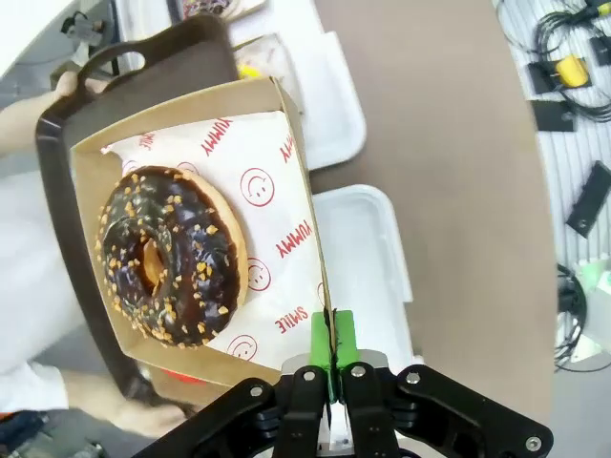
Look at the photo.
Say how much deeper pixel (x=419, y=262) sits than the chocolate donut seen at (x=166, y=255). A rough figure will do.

Around 34 cm

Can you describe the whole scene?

A black gripper with green tips grasps the side of an open cardboard box that holds a glazed donut on printed paper. A person in white holds a dark tray with handles under the box. White trays sit on the table nearby, and black cables and small devices lie on a white ridged surface to the right.

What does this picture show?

A gripper with green fingertips is holding the edge of an open cardboard box with a chocolate-glazed donut inside, while a person holds a dark tray beneath it.

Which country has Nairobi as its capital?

Kenya

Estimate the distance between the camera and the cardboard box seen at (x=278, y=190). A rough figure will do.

Around 15 cm

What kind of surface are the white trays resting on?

They are on a plain greyish-brown tabletop.

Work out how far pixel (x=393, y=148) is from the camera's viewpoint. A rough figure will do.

Around 46 cm

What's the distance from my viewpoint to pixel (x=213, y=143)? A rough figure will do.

Around 16 cm

